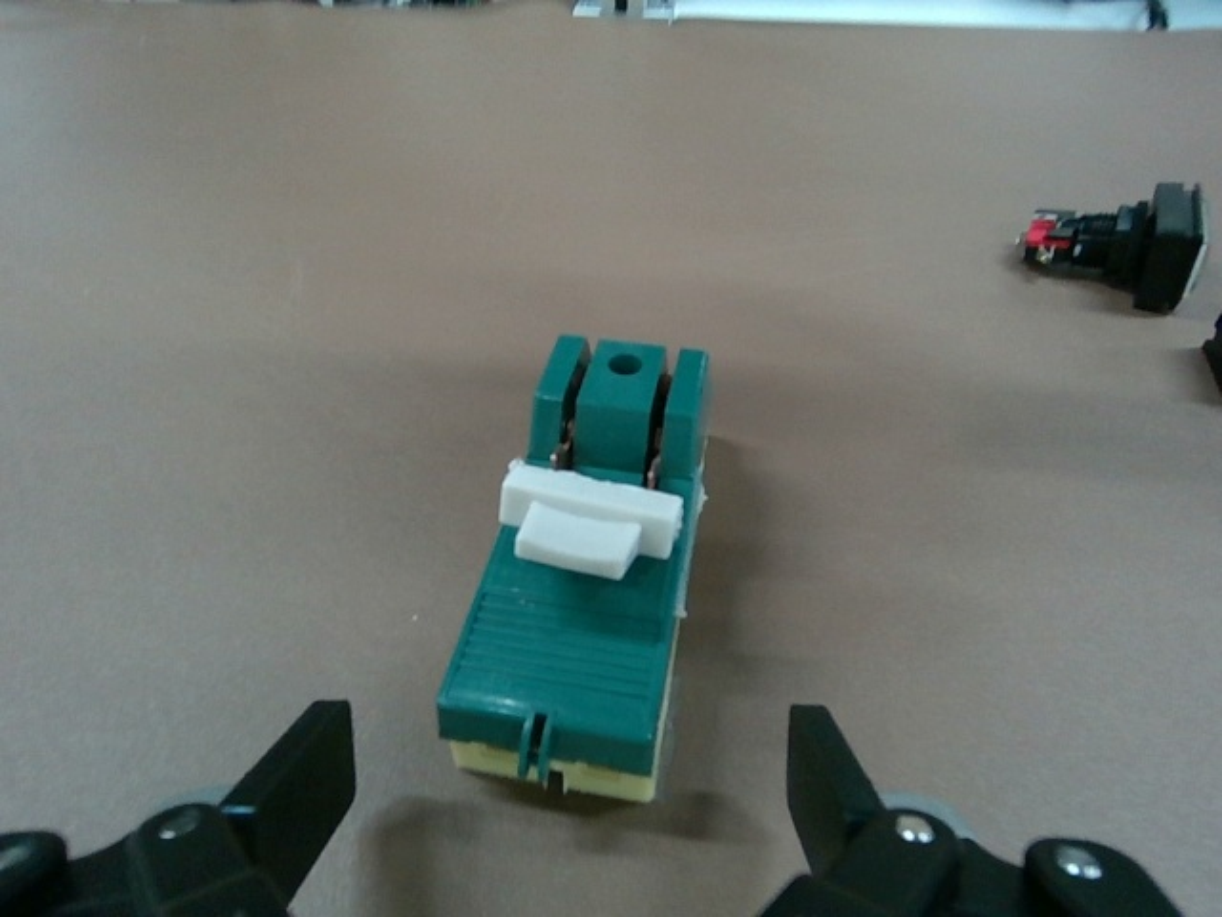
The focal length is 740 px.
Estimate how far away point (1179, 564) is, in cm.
20.4
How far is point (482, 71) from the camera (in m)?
0.51
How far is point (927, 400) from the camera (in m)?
0.26
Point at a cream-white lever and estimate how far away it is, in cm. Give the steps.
Location: (587, 522)
Edge pixels: (501, 505), (673, 543)
Size in the image = sqrt((673 - 501)^2 + (543 - 505)^2) = 176 px
Real size ≈ 3.7 cm
Distance = focal length * real size / size in the image = 740 * 3.7 / 176 = 15.6 cm
